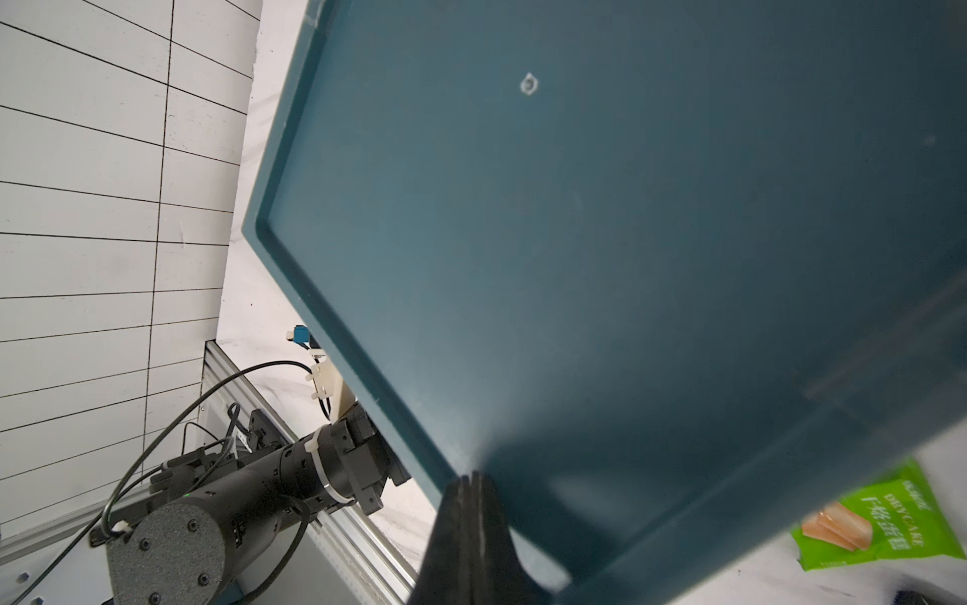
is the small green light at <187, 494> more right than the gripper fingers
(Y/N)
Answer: N.
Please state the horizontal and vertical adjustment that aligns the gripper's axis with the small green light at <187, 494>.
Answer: Left: 147 mm, then down: 72 mm.
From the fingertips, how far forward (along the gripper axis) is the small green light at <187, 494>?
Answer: Approximately 50 mm.
